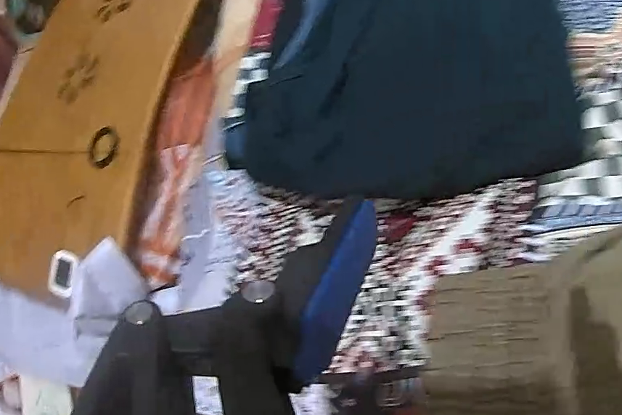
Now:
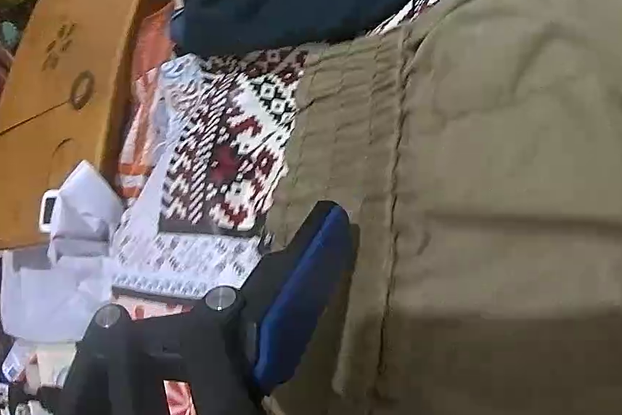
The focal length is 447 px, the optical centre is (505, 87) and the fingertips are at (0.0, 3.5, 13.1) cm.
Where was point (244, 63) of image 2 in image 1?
[308, 200]
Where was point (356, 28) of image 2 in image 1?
[434, 196]
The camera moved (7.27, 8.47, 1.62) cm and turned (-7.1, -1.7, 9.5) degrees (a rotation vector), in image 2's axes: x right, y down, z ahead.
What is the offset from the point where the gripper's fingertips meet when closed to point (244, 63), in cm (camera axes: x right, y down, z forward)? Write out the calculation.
In image 1: (308, 200)
Lens distortion: too large to triangulate
Estimated depth ≈ 29.7 cm
Right of the camera ≈ -19.8 cm
Down from the camera ≈ -1.8 cm
From the fingertips = (right, down, depth) − fingertips = (-19.8, -1.8, 29.7) − (0.0, 3.5, 13.1) = (-19.8, -5.3, 16.6) cm
Is that point where the fingertips would close? no
